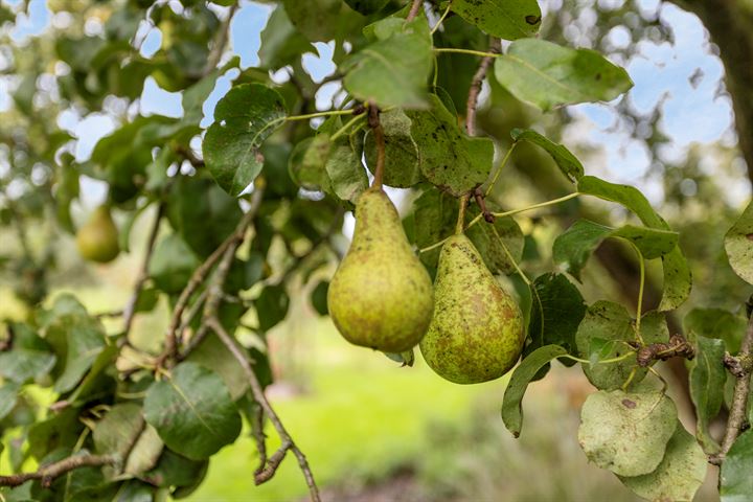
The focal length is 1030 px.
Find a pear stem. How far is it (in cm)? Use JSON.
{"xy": [379, 144], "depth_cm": 59.2}
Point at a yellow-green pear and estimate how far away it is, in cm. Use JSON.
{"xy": [380, 281], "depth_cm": 54.9}
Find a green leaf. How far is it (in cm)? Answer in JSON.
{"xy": [558, 74], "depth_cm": 56.9}
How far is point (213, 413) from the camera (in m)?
0.798
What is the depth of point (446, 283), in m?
0.629
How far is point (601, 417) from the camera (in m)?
0.623
